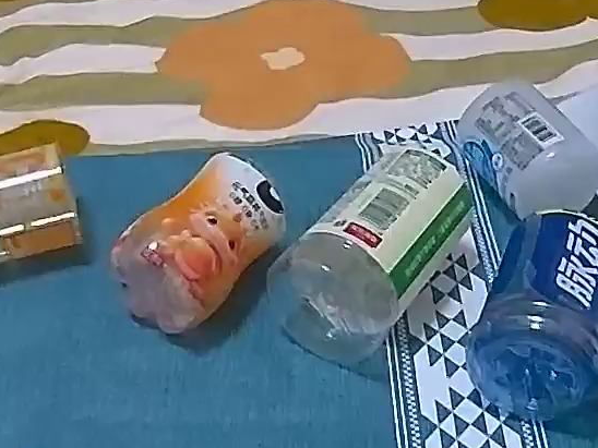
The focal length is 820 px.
Approaching the yellow-label bottle at 7,220 to sweep it apart from the blue bottle at 555,318: come at it from the right or left, in camera terms?
=> right
Someone behind the camera has a finger on the orange bottle at 201,255. Should I tell them to slide it left or right to reach the green-label bottle at 375,255?
=> right
Where should a robot be, right or left of the orange bottle at 201,255, to push it away from the side edge of the picture it's nearest?
=> left
If someone who confuses left with right were asked to point at the object on the left here, which would they point at, the blue bottle at 555,318 or the yellow-label bottle at 7,220?
=> the blue bottle
